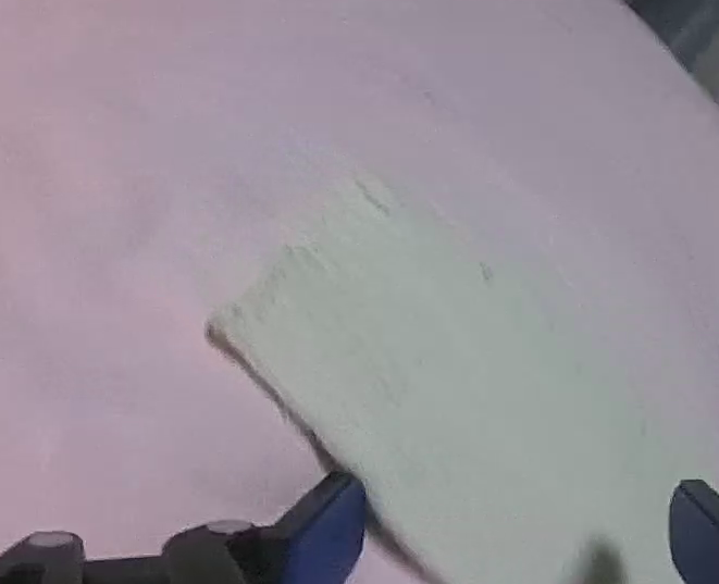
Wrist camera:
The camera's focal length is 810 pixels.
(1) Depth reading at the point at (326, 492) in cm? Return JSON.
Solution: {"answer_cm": 13.4}
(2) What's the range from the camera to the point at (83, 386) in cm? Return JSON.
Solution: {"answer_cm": 13.0}
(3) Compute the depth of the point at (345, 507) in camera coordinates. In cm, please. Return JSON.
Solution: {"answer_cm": 13.4}
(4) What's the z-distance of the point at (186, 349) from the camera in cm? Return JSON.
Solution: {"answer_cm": 14.6}
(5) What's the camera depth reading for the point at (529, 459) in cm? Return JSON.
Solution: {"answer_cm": 17.8}
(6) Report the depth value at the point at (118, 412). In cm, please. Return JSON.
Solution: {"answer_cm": 13.1}
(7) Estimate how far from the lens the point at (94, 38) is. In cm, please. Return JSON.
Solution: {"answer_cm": 18.3}
